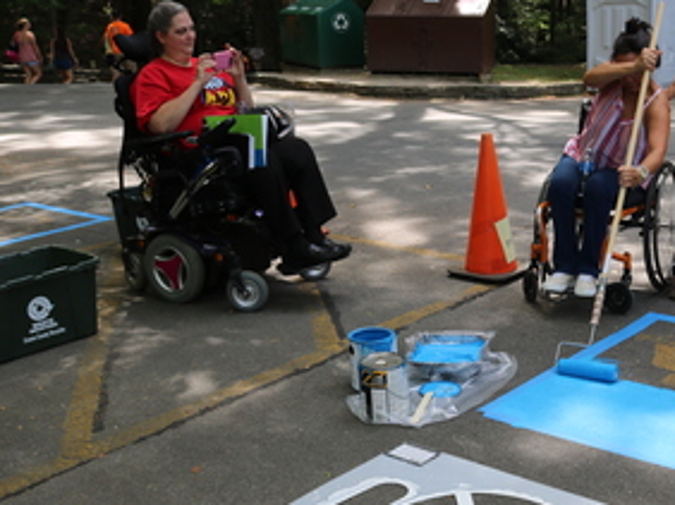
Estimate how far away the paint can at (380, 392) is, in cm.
404.3
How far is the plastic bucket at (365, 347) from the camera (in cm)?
433.6
